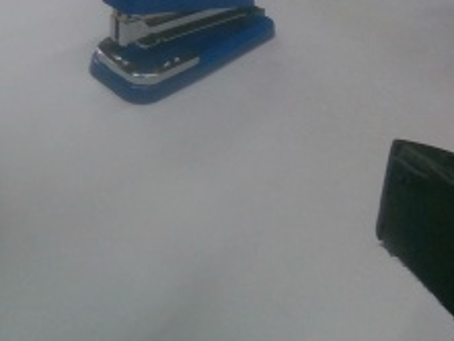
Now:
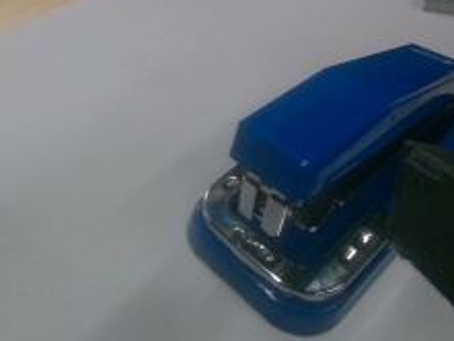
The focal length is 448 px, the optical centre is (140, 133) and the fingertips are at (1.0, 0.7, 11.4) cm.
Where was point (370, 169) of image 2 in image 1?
[186, 29]
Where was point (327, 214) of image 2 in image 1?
[156, 42]
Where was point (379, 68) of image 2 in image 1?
out of view
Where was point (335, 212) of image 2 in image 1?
[162, 43]
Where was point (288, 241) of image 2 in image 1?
[132, 52]
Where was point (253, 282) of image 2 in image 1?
[118, 81]
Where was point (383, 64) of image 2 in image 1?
out of view
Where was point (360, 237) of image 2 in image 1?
[174, 58]
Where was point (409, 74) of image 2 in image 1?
out of view
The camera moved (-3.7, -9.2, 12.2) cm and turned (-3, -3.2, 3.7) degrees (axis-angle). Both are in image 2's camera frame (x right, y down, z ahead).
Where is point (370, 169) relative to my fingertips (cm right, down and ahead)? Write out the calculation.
Match in image 1: (186, 29)
Lens distortion: small
With the camera's turn undone = (186, 29) rotated by (3, 3.2, -3.7) degrees = (205, -1)
Parallax in y = -1 - 169 = -170 px
Pixels from centre = -1 - 133 = -134 px
Depth = (focal length × move down - pixels from centre × move ahead) / parallax = (448 × (-9.2) - (-134) × 12.2) / (-170) = (-4121.6 - (-1634.8)) / (-170) = -2486.8 / (-170) = 14.6 cm
Right of the camera = (x - centre x) × depth / focal length = (370 - 140) × 14.6 / 448 = 7.5 cm
Down from the camera = (y - centre y) × depth / focal length = (169 - 133) × 14.6 / 448 = 1.2 cm
Offset = (right, down, depth) - fingertips = (7.5, 1.2, 14.6) - (1.0, 0.7, 11.4) = (6.5, 0.5, 3.2) cm
Would closing now pinch that exact spot? no
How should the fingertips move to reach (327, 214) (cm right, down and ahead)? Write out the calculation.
Match in image 1: (156, 42)
Lens distortion: small
With the camera's turn undone = (156, 42) rotated by (3, 3.2, -3.7) degrees = (175, 15)
Parallax in y = 15 - 214 = -199 px
Pixels from centre = 15 - 133 = -118 px
Depth = (focal length × move down - pixels from centre × move ahead) / parallax = (448 × (-9.2) - (-118) × 12.2) / (-199) = (-4121.6 - (-1439.6)) / (-199) = -2682 / (-199) = 13.5 cm
Right of the camera = (x - centre x) × depth / focal length = (327 - 140) × 13.5 / 448 = 5.6 cm
Down from the camera = (y - centre y) × depth / focal length = (214 - 133) × 13.5 / 448 = 2.4 cm
Offset = (right, down, depth) - fingertips = (5.6, 2.4, 13.5) - (1.0, 0.7, 11.4) = (4.6, 1.7, 2.1) cm
Would closing now pinch that exact spot? no
